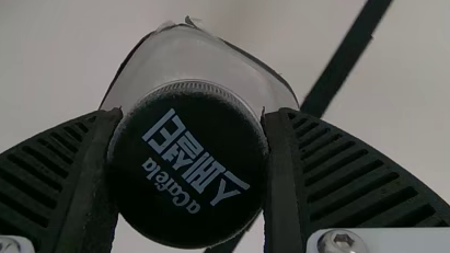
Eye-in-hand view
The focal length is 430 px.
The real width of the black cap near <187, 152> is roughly 3.5 cm.
